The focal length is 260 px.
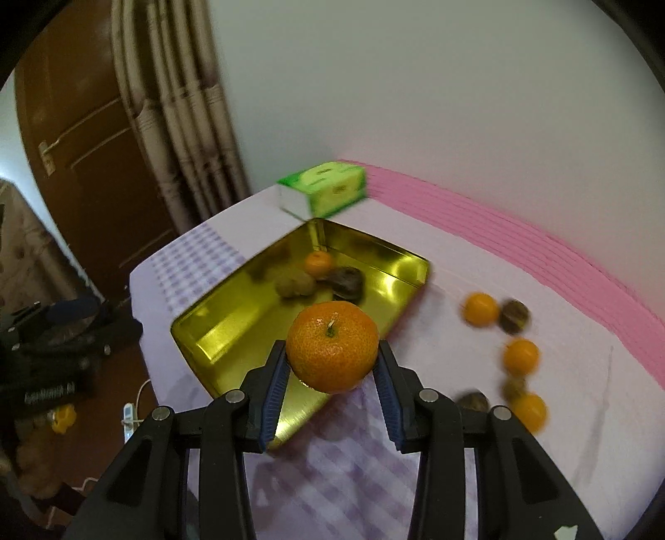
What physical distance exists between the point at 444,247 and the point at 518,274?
0.439 feet

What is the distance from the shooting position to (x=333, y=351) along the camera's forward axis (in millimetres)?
105

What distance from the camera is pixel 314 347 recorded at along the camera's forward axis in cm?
10.7

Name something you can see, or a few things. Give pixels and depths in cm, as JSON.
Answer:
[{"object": "gold tin tray", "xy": [208, 332], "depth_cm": 30.2}, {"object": "orange mandarin", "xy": [331, 346], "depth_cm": 10.6}]

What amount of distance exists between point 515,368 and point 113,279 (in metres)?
1.643

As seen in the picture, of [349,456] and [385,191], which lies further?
[385,191]

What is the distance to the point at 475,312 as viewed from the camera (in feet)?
0.858

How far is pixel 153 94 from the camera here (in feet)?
2.304

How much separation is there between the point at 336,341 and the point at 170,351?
0.295m

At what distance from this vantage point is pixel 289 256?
1.203 ft

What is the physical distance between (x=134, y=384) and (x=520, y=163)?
1648 mm

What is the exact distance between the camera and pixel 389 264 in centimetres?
33.2

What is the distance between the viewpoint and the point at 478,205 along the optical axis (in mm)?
465

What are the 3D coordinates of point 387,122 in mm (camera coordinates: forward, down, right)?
(520, -380, 132)

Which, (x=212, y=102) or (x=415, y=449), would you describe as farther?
(x=212, y=102)

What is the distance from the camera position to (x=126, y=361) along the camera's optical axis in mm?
1021

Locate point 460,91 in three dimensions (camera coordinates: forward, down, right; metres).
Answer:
(0.349, -0.369, 0.249)

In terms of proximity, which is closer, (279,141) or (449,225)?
(449,225)
